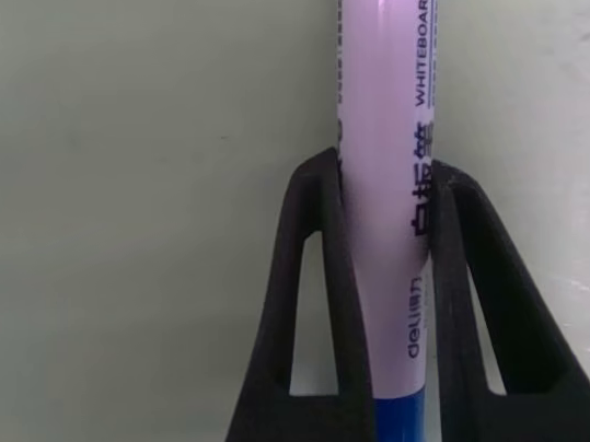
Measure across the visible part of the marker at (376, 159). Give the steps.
Actual size ~ 1.5 cm
Edge pixels: (339, 159), (431, 159)
Apparent size = 431 - 339 = 92 px
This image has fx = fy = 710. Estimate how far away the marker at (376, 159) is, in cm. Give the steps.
Distance from the camera = focal length * actual size / apparent size = 710 * 1.5 / 92 = 11.6 cm
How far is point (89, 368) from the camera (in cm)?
13.6
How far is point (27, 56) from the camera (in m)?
0.124
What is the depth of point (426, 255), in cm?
11.9
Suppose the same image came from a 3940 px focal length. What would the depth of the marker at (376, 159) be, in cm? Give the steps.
Distance from the camera = focal length * actual size / apparent size = 3940 * 1.5 / 92 = 64.2 cm
